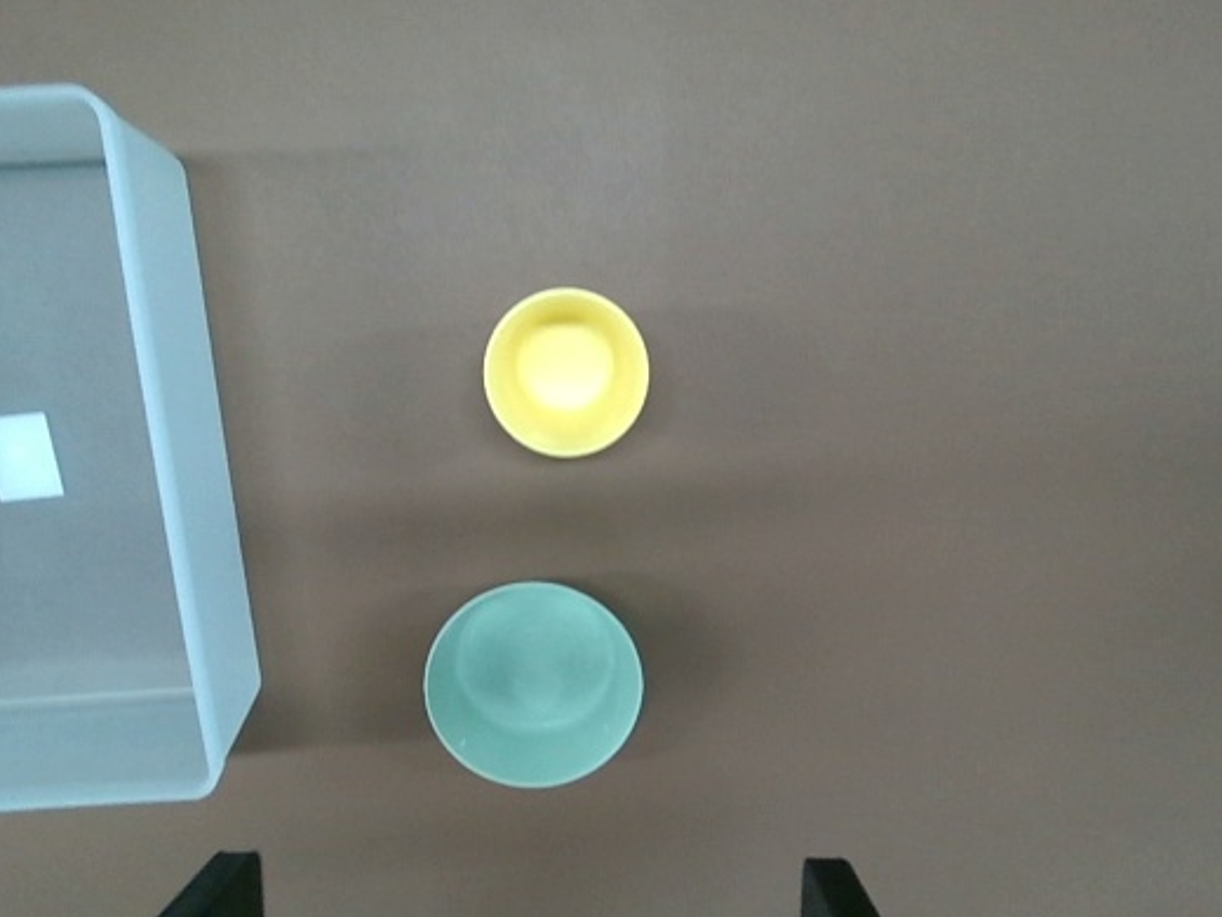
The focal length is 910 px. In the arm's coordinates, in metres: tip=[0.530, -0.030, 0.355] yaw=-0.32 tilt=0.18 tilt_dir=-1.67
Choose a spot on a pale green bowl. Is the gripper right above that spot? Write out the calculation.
Pale green bowl: pixel (532, 668)
Where the gripper would land: (549, 468)
Error right in the image ~ -0.015 m
Error up in the image ~ -0.121 m
Image right, in the arm's axes = (cos(yaw), sin(yaw)) = (cos(-0.32), sin(-0.32)) = (0.949, -0.315)
Image up, in the arm's axes = (-sin(yaw), cos(yaw)) = (0.315, 0.949)
Move = error right * image right + error up * image up = -0.015 * (0.949, -0.315) + (-0.121) * (0.315, 0.949) = (-0.052, -0.110) m
New position = tip + move = (0.530, -0.030) + (-0.052, -0.110) = (0.478, -0.140) m
Length of the move = sqrt((-0.052)**2 + (-0.110)**2) = 0.122 m
Lined up (within 0.02 m)? 0.122 >= 0.02, so no
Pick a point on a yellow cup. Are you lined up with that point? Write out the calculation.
Yellow cup: pixel (565, 363)
Where the gripper would land: (549, 468)
Error right in the image ~ 0.011 m
Error up in the image ~ 0.059 m
Image right, in the arm's axes = (cos(yaw), sin(yaw)) = (cos(-0.32), sin(-0.32)) = (0.949, -0.315)
Image up, in the arm's axes = (-sin(yaw), cos(yaw)) = (0.315, 0.949)
Move = error right * image right + error up * image up = 0.011 * (0.949, -0.315) + 0.059 * (0.315, 0.949) = (0.029, 0.053) m
New position = tip + move = (0.530, -0.030) + (0.029, 0.053) = (0.559, 0.023) m
Length of the move = sqrt(0.029**2 + 0.053**2) = 0.060 m
Lined up (within 0.02 m)? 0.060 >= 0.02, so no
